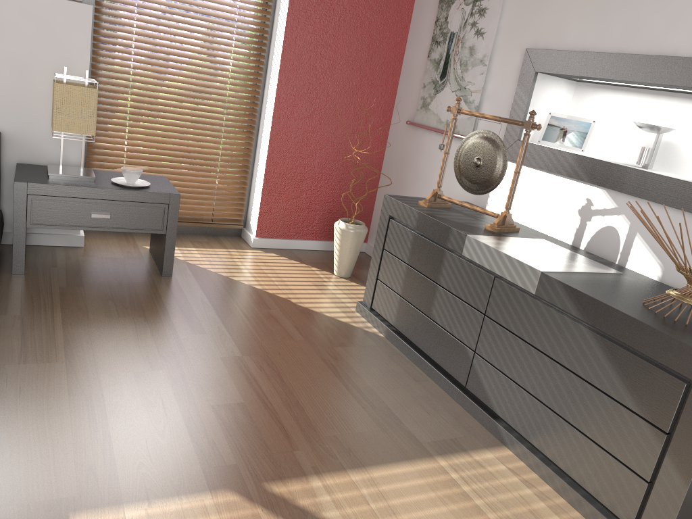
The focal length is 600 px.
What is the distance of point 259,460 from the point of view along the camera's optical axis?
1.73m

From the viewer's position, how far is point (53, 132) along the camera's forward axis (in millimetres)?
2947

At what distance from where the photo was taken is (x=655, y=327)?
160cm

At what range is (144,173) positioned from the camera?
3.48 m

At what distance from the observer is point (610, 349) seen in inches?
67.3

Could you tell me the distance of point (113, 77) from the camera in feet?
10.6

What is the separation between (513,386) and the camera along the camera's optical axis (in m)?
2.05

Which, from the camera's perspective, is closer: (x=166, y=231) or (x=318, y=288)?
(x=166, y=231)

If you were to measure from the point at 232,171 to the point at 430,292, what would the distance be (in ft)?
5.74

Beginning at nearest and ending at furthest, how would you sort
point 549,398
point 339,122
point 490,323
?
point 549,398, point 490,323, point 339,122

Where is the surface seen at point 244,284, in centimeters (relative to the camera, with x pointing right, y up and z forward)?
(-52, -13, 307)

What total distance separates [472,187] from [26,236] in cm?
222

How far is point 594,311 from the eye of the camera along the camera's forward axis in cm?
176

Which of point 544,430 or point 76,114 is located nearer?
point 544,430

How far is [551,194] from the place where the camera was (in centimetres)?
265

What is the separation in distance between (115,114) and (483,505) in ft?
9.04

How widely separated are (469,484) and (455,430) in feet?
0.98

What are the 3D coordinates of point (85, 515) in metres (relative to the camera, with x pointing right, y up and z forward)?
(-0.62, -0.61, 1.42)

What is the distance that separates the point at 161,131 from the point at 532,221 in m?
2.14

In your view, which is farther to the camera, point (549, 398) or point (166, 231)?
point (166, 231)

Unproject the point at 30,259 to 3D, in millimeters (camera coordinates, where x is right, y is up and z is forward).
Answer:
(-1510, -2, 2871)

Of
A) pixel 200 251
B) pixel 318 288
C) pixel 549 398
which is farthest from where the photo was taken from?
pixel 200 251

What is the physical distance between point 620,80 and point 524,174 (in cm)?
60
